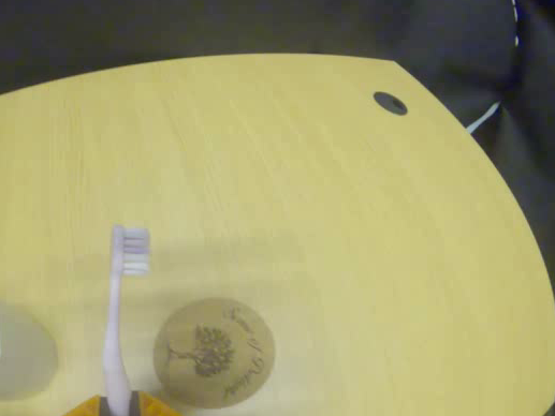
Question: distance from camera to the surface at (348, 325)?
a) 0.30 meters
b) 1.15 meters
c) 0.59 meters
d) 0.16 meters
Answer: a

Question: The surface at (116, 196) is how far from the camera?
a) 0.31 meters
b) 0.15 meters
Answer: a

Question: Which of the surface at (60, 16) and the surface at (232, 292) is the camera farther from?
a) the surface at (232, 292)
b) the surface at (60, 16)
Answer: b

